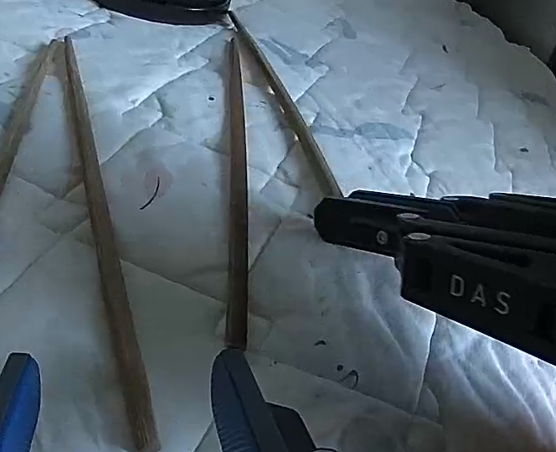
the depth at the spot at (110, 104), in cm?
about 23.7 cm
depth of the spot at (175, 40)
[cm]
about 31.3 cm
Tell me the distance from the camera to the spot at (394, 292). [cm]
about 21.0 cm
